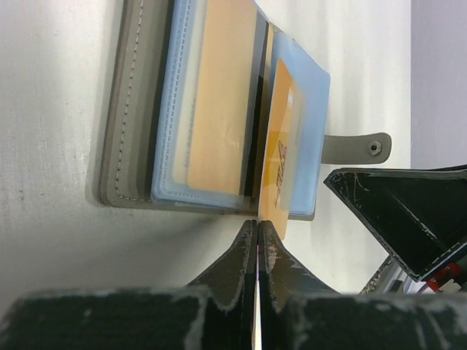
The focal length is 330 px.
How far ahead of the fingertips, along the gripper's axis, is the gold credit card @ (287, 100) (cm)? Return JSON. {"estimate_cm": 5.9}
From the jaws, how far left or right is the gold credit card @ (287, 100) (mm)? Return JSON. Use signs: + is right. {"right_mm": 15}
